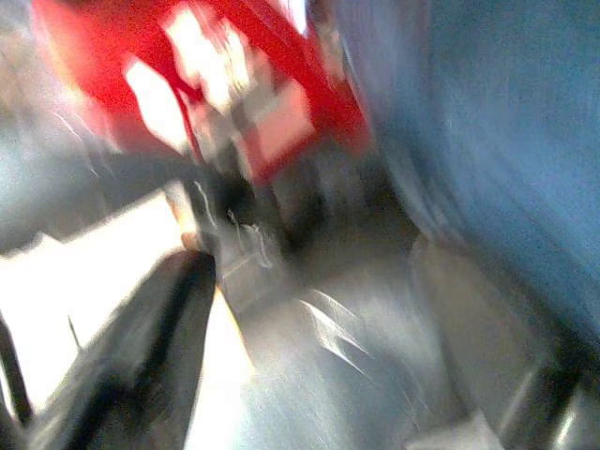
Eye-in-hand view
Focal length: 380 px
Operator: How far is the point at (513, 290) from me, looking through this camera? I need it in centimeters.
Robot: 6.9
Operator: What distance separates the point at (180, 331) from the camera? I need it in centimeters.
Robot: 6.5
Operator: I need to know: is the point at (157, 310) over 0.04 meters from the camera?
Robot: Yes
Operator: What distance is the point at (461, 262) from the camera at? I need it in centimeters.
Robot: 8.1
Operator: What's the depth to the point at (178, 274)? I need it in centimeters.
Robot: 7.7
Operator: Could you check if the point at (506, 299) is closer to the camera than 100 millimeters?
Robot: Yes
